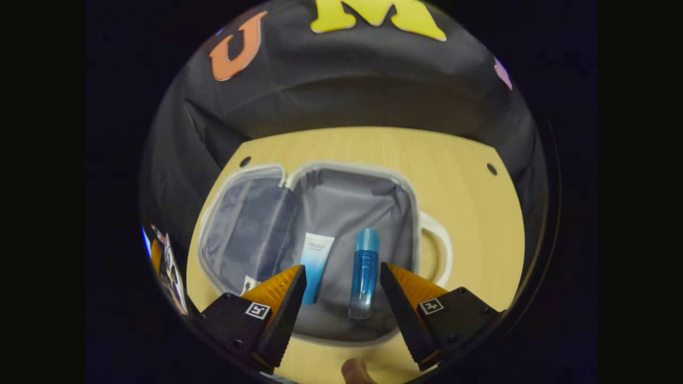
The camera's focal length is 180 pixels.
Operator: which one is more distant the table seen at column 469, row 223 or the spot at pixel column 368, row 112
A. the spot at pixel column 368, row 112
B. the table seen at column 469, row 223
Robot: A
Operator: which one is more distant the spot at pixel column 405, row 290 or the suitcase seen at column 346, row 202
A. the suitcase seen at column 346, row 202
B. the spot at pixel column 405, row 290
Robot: A
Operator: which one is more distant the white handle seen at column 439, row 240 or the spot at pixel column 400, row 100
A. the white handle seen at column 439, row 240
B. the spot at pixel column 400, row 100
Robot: B
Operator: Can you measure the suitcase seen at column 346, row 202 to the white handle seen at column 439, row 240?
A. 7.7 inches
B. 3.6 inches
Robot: A
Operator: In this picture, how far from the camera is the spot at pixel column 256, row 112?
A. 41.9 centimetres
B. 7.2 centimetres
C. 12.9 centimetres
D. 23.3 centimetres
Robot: A
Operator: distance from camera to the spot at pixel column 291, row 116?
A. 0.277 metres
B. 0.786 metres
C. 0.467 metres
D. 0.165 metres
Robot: C
